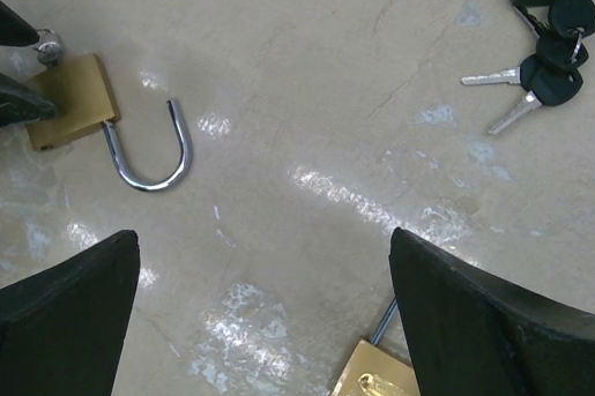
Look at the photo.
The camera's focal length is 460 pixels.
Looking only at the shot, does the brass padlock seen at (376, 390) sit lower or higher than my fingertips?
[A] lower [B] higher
A
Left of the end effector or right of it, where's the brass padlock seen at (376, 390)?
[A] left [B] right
B
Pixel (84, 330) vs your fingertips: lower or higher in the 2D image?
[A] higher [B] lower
B
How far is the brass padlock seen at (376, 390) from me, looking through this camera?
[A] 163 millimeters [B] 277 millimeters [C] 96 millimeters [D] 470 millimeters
B
